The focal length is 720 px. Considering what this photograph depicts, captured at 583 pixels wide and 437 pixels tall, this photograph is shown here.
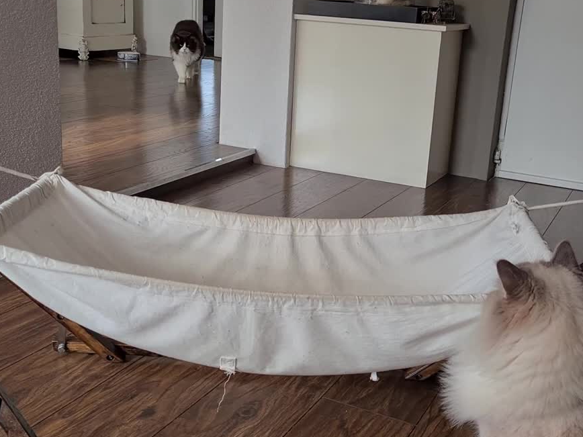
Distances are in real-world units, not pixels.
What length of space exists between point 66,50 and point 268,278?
217 inches

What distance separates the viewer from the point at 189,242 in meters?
1.84

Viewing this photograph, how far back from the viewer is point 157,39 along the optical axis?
7.18 metres

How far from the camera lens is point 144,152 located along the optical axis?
348cm

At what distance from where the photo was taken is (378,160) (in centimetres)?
351

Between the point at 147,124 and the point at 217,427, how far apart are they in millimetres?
2784

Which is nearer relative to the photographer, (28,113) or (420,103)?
(28,113)

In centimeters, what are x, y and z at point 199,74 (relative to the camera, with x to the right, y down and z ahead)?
(-77, -121, 606)

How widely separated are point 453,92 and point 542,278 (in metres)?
2.56

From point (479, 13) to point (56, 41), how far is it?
2.05 metres

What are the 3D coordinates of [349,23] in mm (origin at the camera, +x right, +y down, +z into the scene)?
(274, -916, 3361)

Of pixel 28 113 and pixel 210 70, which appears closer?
pixel 28 113

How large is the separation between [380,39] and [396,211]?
33.2 inches

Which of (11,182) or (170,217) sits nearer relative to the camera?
(170,217)

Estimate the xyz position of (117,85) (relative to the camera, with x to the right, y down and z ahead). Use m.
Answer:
(-1.28, -0.98, 5.29)

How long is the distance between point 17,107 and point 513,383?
5.62 feet

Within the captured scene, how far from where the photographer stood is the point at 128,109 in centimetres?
445

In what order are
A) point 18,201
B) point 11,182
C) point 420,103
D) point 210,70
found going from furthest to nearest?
point 210,70, point 420,103, point 11,182, point 18,201

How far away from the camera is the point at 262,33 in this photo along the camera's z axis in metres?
3.56

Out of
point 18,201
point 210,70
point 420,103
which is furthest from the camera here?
point 210,70

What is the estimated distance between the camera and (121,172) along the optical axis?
10.2 feet

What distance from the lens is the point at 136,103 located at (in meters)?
4.66

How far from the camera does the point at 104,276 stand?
4.33 feet
